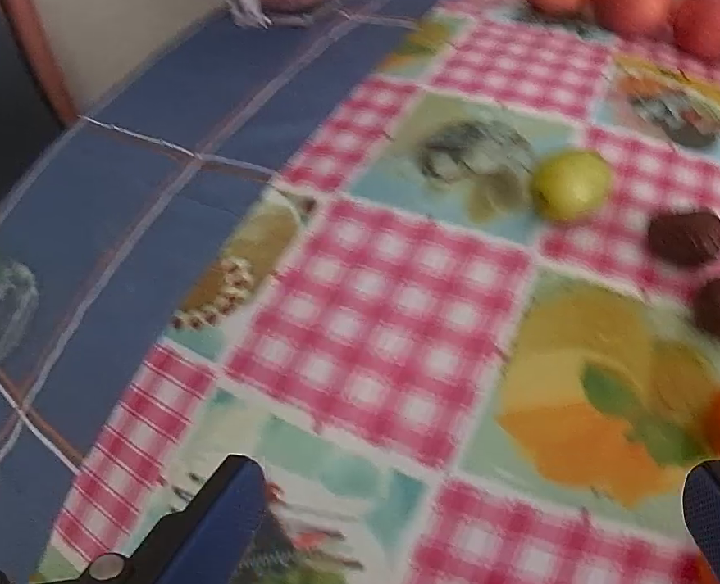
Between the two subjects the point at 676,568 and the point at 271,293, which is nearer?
the point at 676,568

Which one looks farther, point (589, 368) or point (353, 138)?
point (353, 138)

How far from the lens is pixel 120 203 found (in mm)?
340

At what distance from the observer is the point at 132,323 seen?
0.275 meters

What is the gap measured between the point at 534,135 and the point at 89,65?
1.215 metres

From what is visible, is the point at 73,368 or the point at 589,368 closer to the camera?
the point at 589,368

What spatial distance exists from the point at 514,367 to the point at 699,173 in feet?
0.621

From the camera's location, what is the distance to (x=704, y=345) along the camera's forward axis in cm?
20.5

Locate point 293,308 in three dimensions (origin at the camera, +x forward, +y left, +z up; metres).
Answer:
(0.259, 0.034, -0.008)

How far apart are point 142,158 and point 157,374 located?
0.652 ft

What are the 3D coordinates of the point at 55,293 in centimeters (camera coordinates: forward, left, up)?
(30.4, 21.4, 0.1)

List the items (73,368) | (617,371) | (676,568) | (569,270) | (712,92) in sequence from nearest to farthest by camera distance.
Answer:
1. (676,568)
2. (617,371)
3. (569,270)
4. (73,368)
5. (712,92)

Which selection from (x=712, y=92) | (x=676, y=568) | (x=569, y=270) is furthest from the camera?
(x=712, y=92)

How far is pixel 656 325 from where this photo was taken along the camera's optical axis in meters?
0.216

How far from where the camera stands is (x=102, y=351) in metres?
0.268

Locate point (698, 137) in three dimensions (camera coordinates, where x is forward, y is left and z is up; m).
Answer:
(0.280, -0.228, 0.113)

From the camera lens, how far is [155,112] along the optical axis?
1.330ft

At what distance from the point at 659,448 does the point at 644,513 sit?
31 millimetres

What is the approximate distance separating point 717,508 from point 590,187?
0.199 metres

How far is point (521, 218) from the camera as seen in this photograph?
267mm

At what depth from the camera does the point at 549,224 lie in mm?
261

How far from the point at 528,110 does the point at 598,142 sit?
0.180ft

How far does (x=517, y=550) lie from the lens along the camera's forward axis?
174 millimetres
